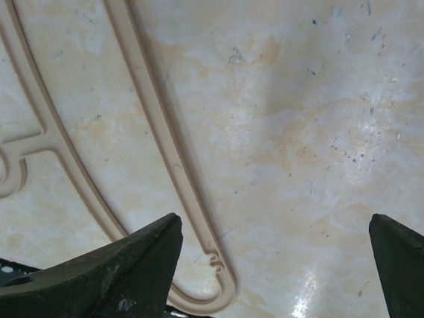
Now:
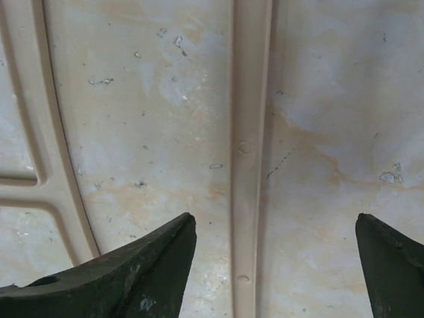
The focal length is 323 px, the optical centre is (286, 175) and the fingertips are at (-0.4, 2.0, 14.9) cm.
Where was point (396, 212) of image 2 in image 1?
[253, 84]
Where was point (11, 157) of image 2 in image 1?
[27, 121]
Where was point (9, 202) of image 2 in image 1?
[32, 155]
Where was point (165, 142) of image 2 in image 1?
[101, 81]
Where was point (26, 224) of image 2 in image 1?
[46, 170]
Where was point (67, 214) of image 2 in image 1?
[65, 154]
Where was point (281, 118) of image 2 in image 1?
[155, 41]
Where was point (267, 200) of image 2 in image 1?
[171, 104]
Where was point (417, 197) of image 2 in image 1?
[261, 68]
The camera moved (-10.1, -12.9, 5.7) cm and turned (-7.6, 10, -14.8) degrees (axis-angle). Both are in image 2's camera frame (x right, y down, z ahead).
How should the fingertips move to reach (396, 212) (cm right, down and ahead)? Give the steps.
Match in image 1: (253, 84)
Lens distortion: small
With the camera's turn undone = (253, 84) rotated by (7.6, -10, 14.8) degrees = (224, 19)
Parallax in y = 19 - 212 = -193 px
Pixels from centre = 19 - 175 = -156 px
Depth = (focal length * move down - pixels from centre * move ahead) / parallax = (323 * (-12.9) - (-156) * 5.7) / (-193) = (-4166.7 - (-889.2)) / (-193) = -3277.5 / (-193) = 17.0 cm
Right of the camera = (x - centre x) * depth / focal length = (396 - 286) * 17.0 / 323 = 5.8 cm
Down from the camera = (y - centre y) * depth / focal length = (212 - 175) * 17.0 / 323 = 1.9 cm
Offset = (right, down, depth) - fingertips = (5.8, 1.9, 17.0) - (-0.4, 2.0, 14.9) = (6.2, -0.1, 2.1) cm
Would closing now pinch that exact spot? no
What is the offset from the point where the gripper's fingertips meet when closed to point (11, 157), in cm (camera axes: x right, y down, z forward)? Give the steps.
Match in image 1: (27, 121)
Lens distortion: small
With the camera's turn undone = (27, 121) rotated by (7.6, -10, 14.8) degrees = (-63, -28)
Parallax in y = -28 - 157 = -185 px
Pixels from centre = -28 - 175 = -203 px
Depth = (focal length * move down - pixels from centre * move ahead) / parallax = (323 * (-12.9) - (-203) * 5.7) / (-185) = (-4166.7 - (-1157.1)) / (-185) = -3009.6 / (-185) = 16.3 cm
Right of the camera: about -14.1 cm
Down from the camera: about -0.9 cm
Offset = (right, down, depth) - fingertips = (-14.1, -0.9, 16.3) - (-0.4, 2.0, 14.9) = (-13.7, -2.9, 1.4) cm
Would closing now pinch that exact spot? no
